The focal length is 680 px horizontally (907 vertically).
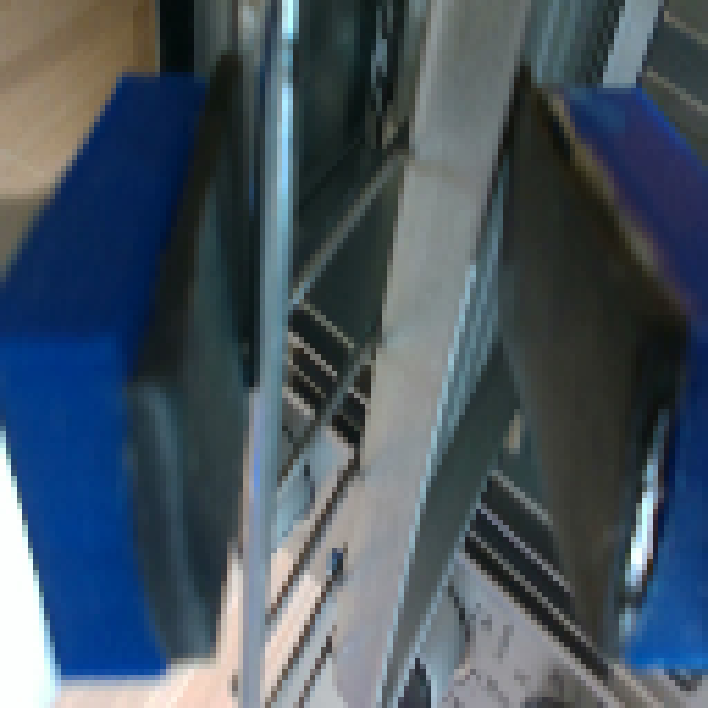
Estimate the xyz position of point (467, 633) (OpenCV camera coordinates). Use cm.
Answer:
(4.0, 7.4, 24.2)

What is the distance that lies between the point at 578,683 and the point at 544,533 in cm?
3.6

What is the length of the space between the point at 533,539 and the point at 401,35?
0.504 ft

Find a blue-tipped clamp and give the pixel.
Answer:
(583, 356)

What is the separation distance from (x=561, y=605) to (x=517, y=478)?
0.033m

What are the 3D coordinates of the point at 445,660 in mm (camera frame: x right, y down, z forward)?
(31, 80, 238)

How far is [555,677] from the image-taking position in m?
0.225

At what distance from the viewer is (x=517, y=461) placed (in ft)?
0.768

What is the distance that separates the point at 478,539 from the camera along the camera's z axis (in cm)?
22.9

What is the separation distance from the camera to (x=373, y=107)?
0.287m

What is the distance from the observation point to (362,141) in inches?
11.53

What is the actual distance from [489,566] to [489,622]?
17 millimetres

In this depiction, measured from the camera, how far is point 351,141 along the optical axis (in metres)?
0.290

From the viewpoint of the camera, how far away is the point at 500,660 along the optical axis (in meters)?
0.237

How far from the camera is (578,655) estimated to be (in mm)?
217
